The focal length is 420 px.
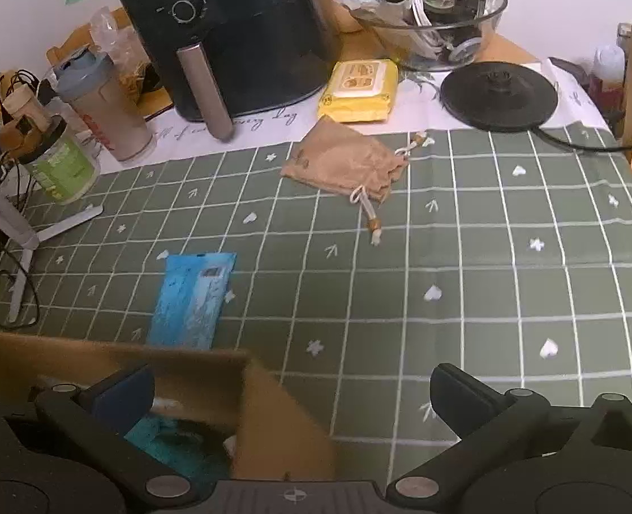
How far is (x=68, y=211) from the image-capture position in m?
0.588

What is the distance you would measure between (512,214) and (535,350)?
13.7cm

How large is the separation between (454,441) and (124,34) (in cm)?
86.4

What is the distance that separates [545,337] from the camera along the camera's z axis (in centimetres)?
29.7

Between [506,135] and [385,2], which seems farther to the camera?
[506,135]

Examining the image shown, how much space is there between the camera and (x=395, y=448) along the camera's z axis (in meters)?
0.282

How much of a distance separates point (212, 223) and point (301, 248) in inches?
4.83

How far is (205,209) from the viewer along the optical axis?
0.492 meters

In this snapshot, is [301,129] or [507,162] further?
[301,129]

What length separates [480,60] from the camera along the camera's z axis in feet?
1.741

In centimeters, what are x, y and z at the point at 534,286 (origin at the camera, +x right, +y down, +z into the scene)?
(18.5, 2.4, 32.5)

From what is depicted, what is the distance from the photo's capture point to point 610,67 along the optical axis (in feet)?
1.884

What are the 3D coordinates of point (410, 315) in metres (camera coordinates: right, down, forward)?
(0.078, 0.047, 0.343)

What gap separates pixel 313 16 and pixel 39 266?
1.727 ft

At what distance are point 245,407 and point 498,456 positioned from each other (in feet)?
0.365

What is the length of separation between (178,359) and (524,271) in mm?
288

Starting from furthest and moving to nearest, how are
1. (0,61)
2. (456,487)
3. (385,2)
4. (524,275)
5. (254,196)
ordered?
(0,61)
(254,196)
(385,2)
(524,275)
(456,487)

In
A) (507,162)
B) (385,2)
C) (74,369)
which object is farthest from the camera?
(507,162)

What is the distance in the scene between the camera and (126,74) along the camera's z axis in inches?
28.65

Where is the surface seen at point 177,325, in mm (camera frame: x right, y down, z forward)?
(-129, 64, 380)

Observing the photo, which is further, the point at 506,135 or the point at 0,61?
the point at 0,61

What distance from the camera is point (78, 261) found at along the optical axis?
0.502m

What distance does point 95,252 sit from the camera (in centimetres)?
50.5
